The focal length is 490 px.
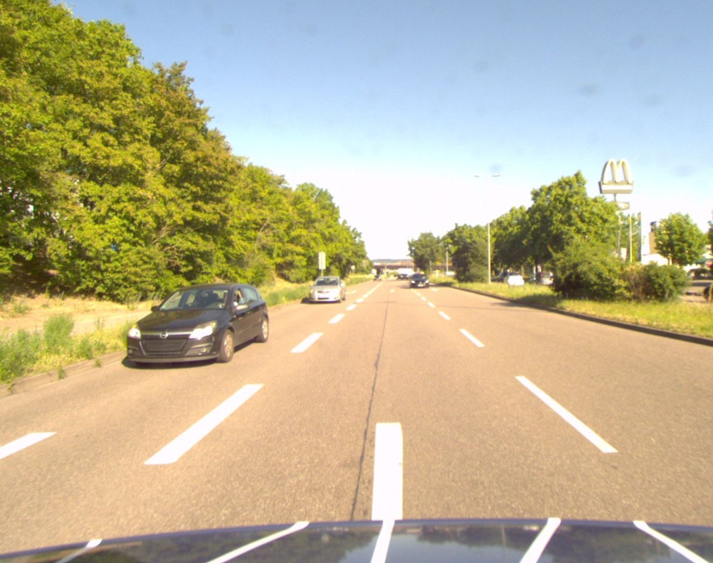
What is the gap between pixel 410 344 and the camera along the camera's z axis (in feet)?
37.0

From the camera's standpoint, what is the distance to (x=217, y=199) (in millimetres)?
25354

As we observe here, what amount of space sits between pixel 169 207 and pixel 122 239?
2.77 metres

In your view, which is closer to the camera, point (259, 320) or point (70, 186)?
point (259, 320)

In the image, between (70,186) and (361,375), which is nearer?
(361,375)

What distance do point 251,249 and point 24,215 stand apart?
20.1 m

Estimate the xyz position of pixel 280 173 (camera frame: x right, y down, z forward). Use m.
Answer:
(-9.14, -12.42, 56.95)

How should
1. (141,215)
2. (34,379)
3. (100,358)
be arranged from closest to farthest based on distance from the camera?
(34,379) < (100,358) < (141,215)

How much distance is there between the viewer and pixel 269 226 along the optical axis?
4529 cm

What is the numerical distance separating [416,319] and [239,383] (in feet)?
31.5

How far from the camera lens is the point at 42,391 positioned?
780cm

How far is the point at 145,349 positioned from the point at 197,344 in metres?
0.89

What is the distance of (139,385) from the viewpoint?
26.5 ft

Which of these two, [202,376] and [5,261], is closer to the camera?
[202,376]

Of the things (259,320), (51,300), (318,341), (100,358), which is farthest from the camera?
(51,300)

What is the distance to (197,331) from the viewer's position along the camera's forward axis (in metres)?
9.26

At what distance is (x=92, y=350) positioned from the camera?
351 inches

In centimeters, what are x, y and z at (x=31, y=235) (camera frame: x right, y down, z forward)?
(-940, -134, 1461)

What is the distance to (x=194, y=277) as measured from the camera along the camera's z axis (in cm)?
2651

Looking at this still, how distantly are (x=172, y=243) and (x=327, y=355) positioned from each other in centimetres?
1645

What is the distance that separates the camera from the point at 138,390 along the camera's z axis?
25.5ft

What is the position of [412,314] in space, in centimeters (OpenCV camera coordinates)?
(205, 126, 1902)

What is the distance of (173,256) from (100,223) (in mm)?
6699
